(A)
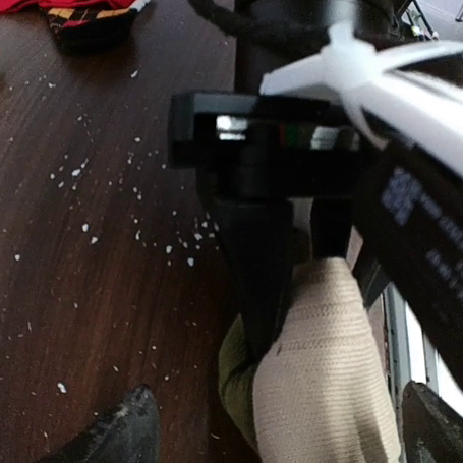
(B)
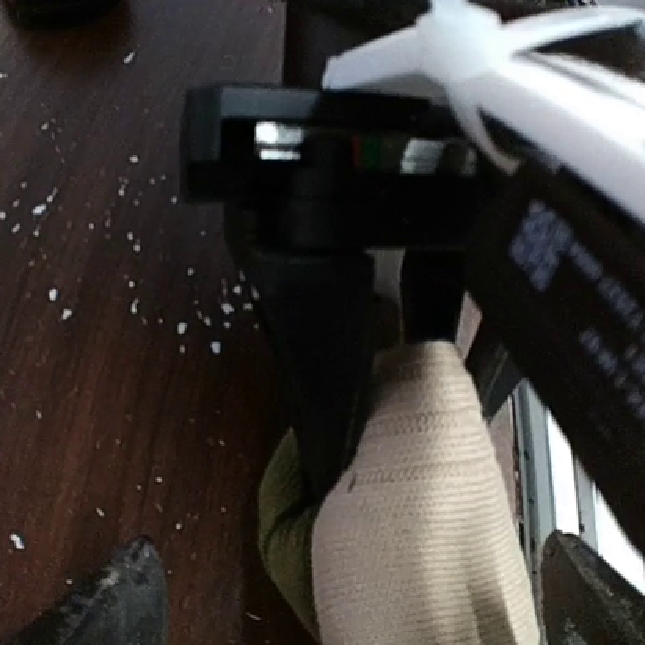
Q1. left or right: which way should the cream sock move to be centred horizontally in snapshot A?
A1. left

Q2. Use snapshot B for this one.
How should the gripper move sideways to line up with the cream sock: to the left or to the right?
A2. right

